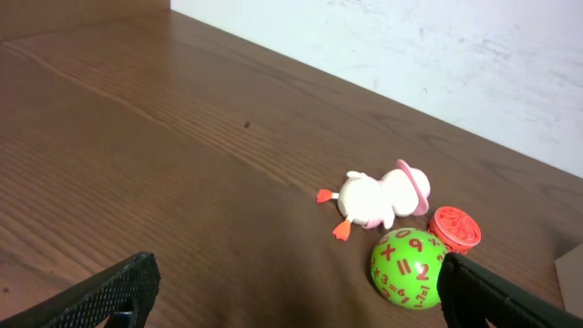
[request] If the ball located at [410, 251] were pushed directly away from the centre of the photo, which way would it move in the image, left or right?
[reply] right
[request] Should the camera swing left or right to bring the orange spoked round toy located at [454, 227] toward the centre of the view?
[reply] right
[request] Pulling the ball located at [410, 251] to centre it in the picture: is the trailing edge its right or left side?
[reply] right
